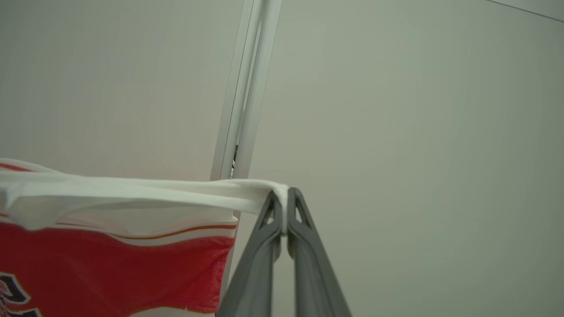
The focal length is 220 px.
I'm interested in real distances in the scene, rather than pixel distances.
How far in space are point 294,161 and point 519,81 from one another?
45.0cm

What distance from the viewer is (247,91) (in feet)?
1.343

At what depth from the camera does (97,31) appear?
15.95 inches

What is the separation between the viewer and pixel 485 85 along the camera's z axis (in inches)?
15.43

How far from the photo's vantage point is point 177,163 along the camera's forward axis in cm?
39.9

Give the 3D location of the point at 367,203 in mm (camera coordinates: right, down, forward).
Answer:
(157, 84, 397)

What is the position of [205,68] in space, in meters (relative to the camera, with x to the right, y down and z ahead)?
(-0.141, -0.167, 0.408)

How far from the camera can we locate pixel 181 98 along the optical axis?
40.5 cm

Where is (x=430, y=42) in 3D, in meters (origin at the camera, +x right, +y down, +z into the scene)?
(0.276, -0.213, 0.396)

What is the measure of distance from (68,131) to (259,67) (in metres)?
0.375

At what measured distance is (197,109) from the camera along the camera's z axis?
405 mm

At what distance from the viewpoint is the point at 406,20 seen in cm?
39.8

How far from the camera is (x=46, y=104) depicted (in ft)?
1.290

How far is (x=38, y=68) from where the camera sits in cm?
39.4

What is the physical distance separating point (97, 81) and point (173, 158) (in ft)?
0.683

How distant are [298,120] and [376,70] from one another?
0.563 ft

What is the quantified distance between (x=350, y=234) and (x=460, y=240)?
20.6 cm

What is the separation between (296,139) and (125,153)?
315mm
